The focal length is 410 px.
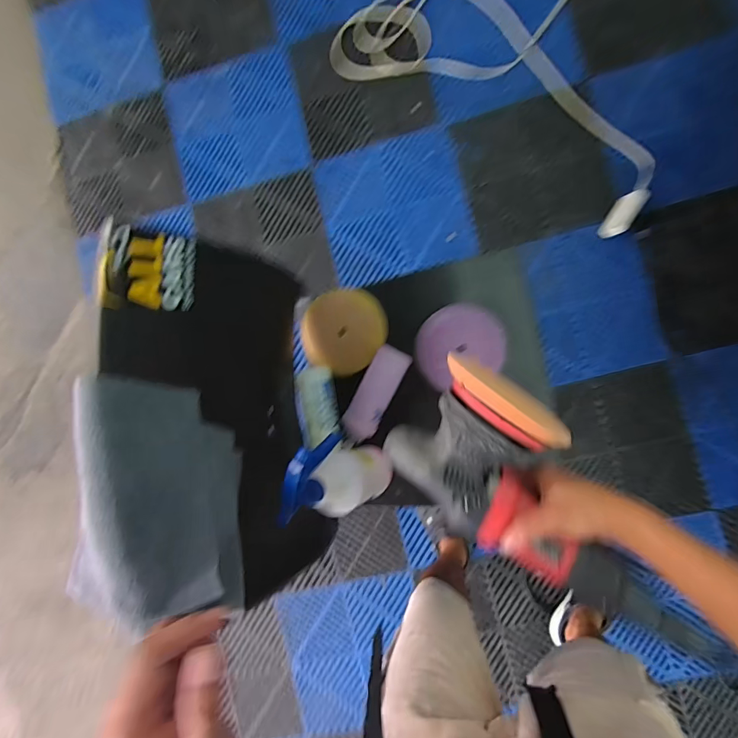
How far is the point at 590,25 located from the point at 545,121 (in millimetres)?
314

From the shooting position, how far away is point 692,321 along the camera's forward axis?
1044 mm

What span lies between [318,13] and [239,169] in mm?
500

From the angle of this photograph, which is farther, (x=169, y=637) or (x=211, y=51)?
(x=211, y=51)

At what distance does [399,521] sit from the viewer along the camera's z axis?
1102mm

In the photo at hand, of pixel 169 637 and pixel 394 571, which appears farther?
pixel 394 571

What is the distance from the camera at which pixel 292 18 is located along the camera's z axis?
1.18m

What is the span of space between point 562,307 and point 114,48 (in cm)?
151.7

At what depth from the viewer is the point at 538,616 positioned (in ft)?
3.49

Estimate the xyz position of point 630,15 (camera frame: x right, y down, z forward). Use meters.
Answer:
(0.700, -0.946, 1.087)

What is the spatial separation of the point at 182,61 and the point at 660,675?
7.060 feet

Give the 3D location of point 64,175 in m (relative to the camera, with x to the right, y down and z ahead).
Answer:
(-0.946, -0.600, 1.260)

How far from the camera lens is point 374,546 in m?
1.12

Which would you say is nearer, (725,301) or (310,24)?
(725,301)

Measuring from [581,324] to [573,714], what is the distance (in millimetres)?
836

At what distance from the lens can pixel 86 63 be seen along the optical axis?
124.5 centimetres

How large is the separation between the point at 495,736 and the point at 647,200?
1146 millimetres

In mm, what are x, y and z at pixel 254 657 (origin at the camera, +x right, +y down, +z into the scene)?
(-328, 827, 1163)

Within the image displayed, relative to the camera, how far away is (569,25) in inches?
44.41

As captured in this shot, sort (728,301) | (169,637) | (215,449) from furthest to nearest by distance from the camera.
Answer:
(728,301) → (215,449) → (169,637)

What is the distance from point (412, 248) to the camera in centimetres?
113.1

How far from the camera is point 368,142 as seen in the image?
45.65 inches

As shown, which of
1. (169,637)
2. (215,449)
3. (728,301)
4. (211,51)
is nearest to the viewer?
(169,637)
